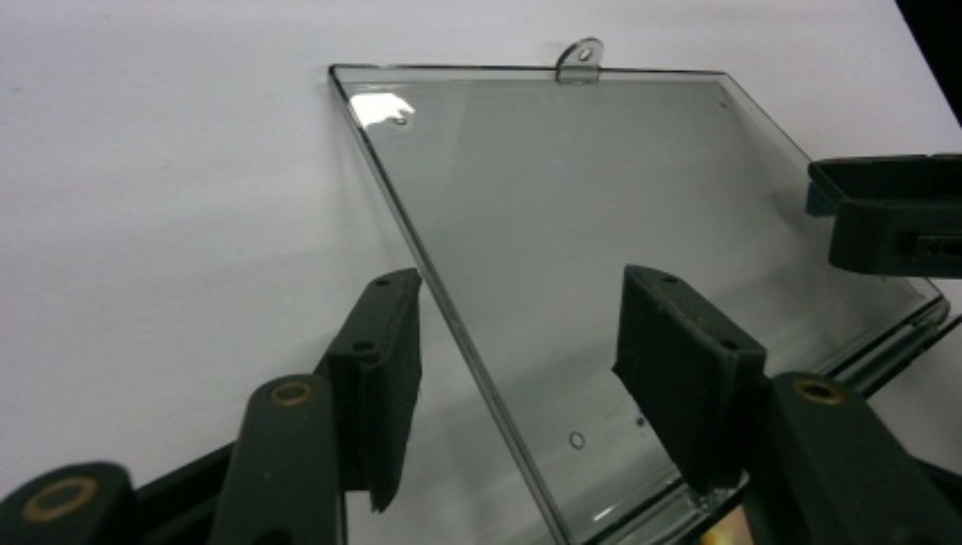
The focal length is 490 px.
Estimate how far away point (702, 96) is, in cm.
21.5
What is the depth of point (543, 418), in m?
0.13
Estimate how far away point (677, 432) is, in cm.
7.9
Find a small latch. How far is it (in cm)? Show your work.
Location: (579, 62)
Edge pixels: (579, 42), (579, 82)
Size in pixels = 82 - 42 = 40 px
Actual size ≈ 1.4 cm
Distance from the camera = focal length · actual size / size in pixels = 490 · 1.4 / 40 = 17.1 cm
